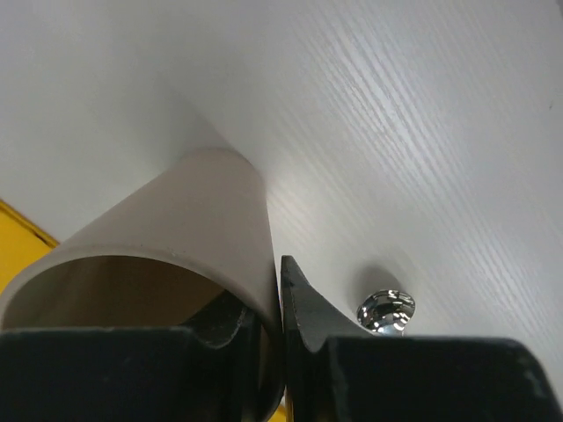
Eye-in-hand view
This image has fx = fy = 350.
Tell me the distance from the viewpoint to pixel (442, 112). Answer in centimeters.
19.7
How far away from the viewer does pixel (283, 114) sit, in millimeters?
197
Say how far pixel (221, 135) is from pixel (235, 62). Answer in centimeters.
4.1
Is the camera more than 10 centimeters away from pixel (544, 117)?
yes
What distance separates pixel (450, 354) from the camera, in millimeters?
33
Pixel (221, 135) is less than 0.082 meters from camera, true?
no
